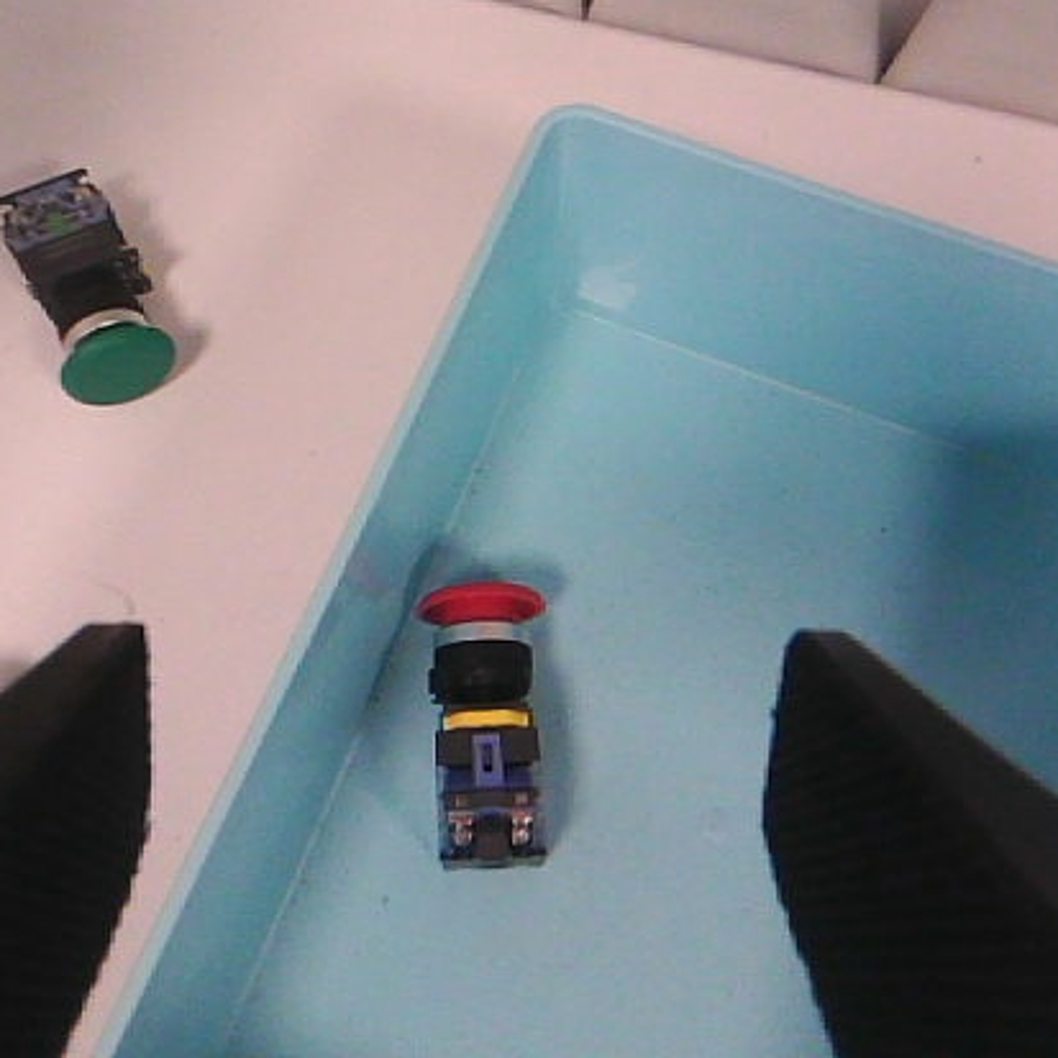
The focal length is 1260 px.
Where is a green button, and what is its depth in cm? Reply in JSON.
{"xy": [116, 365], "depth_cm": 41.5}
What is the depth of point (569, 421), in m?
0.430
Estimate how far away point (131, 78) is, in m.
0.495
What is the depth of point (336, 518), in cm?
42.2
